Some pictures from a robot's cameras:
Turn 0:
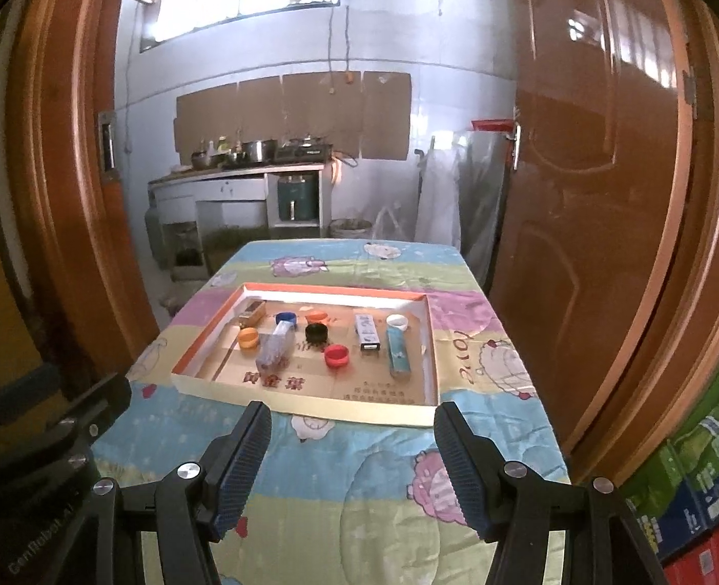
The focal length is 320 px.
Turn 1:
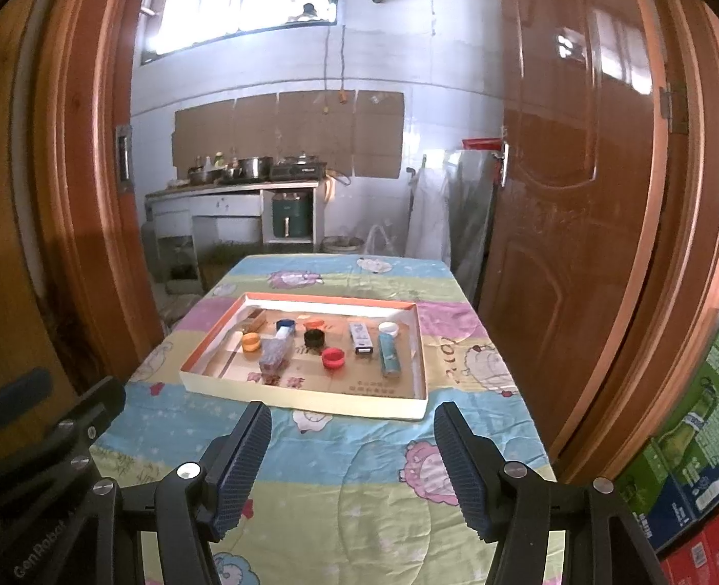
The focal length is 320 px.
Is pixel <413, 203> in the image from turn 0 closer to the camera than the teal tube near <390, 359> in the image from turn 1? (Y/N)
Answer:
N.
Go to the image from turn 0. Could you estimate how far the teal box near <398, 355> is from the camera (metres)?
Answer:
0.38 m.
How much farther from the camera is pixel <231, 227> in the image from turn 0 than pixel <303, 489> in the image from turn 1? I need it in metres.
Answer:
1.87 m.
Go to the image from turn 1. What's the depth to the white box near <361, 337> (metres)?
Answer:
0.45 m.
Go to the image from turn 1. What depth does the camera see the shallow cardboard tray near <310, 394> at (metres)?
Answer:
0.32 m.
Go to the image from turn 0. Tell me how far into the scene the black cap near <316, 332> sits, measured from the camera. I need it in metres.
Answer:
0.41 m.
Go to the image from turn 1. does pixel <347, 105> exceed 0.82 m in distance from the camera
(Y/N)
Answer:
Y.
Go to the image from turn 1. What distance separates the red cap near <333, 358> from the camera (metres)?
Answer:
0.41 m.
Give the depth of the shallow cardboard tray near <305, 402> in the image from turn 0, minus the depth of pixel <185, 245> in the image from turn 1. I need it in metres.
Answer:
-1.66 m.
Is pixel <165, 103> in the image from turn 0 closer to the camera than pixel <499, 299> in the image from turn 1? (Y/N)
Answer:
N.
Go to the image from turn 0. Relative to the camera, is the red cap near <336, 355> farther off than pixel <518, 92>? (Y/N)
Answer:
N.
